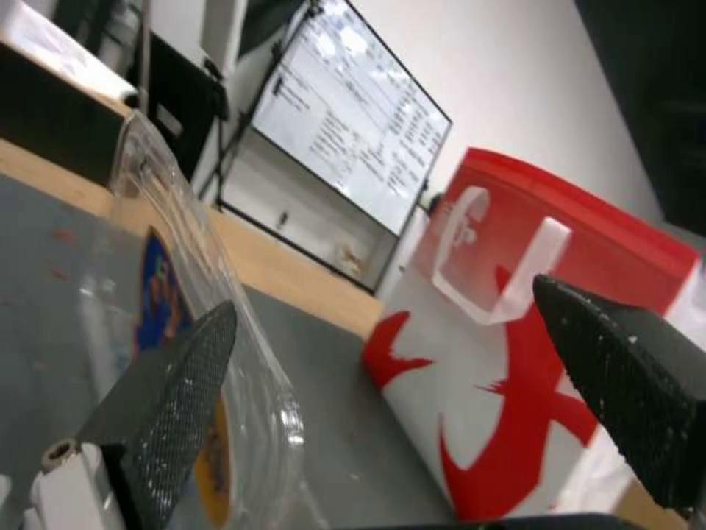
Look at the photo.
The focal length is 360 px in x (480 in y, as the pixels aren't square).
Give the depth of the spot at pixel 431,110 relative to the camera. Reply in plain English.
Its depth is about 2992 millimetres.
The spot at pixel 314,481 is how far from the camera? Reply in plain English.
The spot at pixel 314,481 sits about 297 millimetres away.
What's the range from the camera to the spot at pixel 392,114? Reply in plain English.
Around 2827 millimetres.
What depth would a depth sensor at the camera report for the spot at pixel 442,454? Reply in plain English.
It's 410 millimetres away.
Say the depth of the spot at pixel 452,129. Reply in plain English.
Somewhere near 3178 millimetres.
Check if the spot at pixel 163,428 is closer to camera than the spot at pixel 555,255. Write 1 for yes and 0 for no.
1
